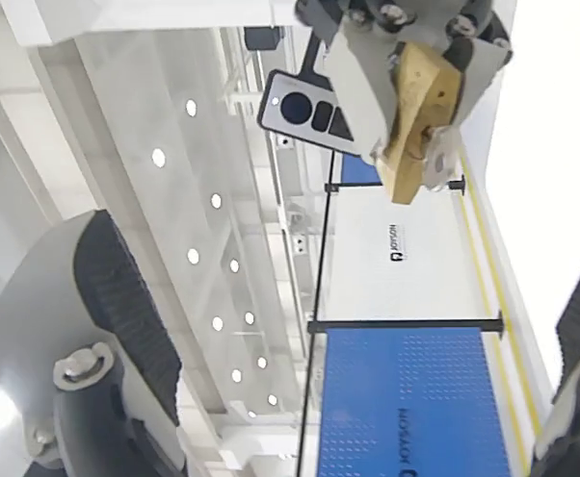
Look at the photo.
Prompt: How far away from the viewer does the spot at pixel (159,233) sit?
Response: 207.6 inches

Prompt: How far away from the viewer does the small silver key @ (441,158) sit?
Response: 5.9 inches

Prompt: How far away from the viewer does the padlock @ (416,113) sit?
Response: 5.6 inches

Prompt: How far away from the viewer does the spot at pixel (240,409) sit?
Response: 235.0 inches

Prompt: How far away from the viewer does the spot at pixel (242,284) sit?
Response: 243.9 inches

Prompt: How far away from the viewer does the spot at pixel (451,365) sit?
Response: 97.8 inches

